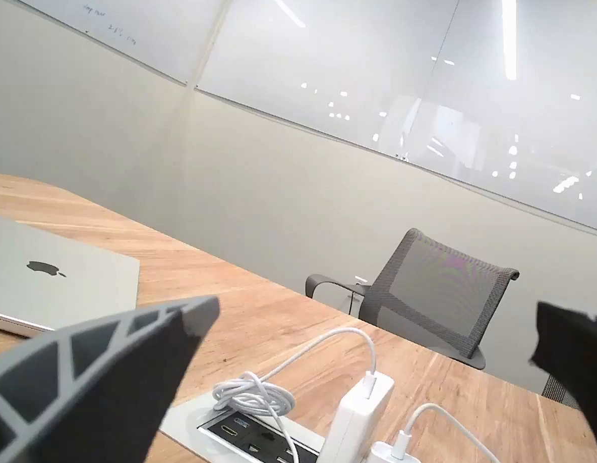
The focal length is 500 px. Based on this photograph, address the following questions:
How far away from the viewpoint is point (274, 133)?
3.123m

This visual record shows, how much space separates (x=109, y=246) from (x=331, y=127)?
2284 millimetres

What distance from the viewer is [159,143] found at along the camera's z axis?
3.340 m

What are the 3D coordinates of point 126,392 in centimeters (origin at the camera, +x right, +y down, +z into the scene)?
(-2.9, 2.7, 8.6)

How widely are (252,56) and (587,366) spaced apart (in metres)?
3.364

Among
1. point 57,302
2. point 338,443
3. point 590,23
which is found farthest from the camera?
point 590,23

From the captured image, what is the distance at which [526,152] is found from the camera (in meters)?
2.555

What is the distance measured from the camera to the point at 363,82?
292.0cm

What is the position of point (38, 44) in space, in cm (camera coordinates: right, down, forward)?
(-127.9, -88.0, 232.0)

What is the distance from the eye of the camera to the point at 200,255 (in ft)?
3.382

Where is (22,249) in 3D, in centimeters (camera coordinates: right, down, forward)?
(-34.2, 2.5, 62.1)

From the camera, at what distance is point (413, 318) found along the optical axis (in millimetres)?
1582

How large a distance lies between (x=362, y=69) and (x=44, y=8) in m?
1.746

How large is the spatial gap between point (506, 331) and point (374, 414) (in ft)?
7.976

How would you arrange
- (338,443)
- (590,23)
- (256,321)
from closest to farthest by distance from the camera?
(338,443) → (256,321) → (590,23)

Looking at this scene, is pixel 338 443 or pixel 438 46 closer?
pixel 338 443

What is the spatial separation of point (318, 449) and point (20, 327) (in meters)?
0.287

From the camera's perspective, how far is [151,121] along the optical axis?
319.4cm

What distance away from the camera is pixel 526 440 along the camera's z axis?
0.629 meters

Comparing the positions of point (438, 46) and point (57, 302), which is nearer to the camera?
point (57, 302)

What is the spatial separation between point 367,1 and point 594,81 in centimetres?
147.4

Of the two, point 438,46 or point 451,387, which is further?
point 438,46

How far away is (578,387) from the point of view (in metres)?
0.091
